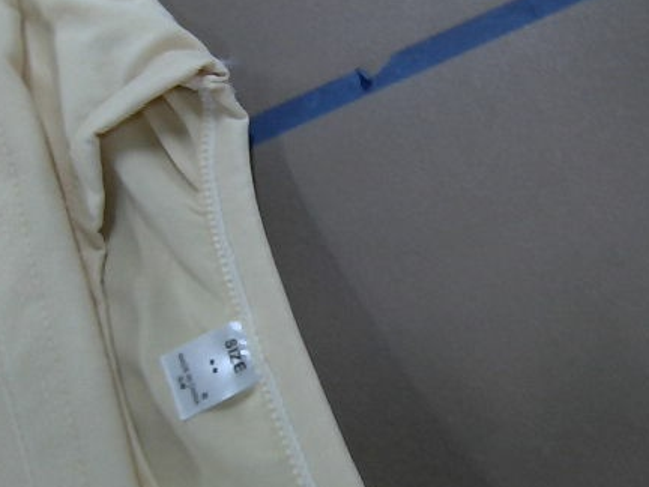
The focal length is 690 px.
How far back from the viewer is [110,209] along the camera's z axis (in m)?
0.231

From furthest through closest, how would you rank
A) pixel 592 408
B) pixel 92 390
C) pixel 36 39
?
1. pixel 36 39
2. pixel 92 390
3. pixel 592 408

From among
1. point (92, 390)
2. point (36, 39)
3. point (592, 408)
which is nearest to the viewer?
point (592, 408)

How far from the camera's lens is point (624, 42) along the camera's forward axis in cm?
21.4

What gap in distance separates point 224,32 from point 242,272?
0.299 ft

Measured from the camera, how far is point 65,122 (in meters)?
0.235

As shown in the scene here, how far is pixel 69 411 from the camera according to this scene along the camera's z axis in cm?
21.0

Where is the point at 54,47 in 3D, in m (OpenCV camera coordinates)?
(-0.090, -0.065, 0.242)

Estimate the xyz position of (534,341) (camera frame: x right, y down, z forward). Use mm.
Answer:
(61, 29, 198)

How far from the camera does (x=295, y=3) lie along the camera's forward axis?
0.797ft

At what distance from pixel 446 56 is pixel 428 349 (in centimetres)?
9.5

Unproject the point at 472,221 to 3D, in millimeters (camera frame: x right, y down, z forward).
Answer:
(45, -7, 211)

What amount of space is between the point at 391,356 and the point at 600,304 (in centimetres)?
6.3

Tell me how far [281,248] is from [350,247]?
0.022 metres

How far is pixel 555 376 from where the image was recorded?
0.638ft

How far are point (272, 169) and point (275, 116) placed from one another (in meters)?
0.018

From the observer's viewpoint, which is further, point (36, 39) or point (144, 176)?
point (36, 39)

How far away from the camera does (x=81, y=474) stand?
0.204m

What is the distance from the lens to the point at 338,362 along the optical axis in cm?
20.9

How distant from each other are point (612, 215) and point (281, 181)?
103mm

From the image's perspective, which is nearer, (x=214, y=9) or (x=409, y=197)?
(x=409, y=197)

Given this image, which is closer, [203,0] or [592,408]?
[592,408]

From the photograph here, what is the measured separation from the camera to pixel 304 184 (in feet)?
0.740
